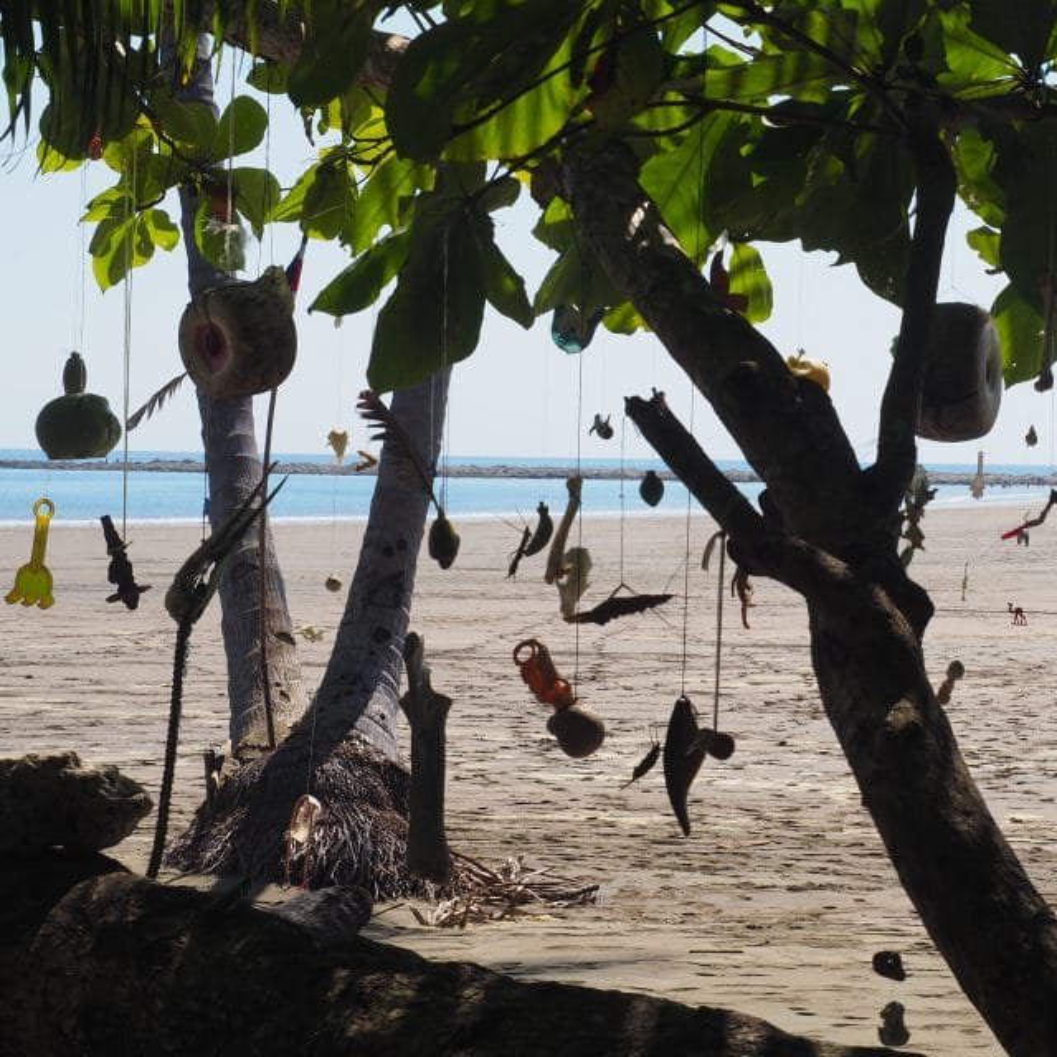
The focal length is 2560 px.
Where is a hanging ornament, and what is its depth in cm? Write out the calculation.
Location: (962, 374)
Edges: (953, 440), (968, 304)
Size in pixels = √((968 - 953)² + (440 - 304)²) = 137 px
Actual size ≈ 18.4 cm
Depth = focal length · actual size / size in pixels = 2560 · 18.4 / 137 = 343.8 cm
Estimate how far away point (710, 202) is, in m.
3.344
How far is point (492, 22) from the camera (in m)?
2.830
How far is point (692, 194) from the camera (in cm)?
340.9
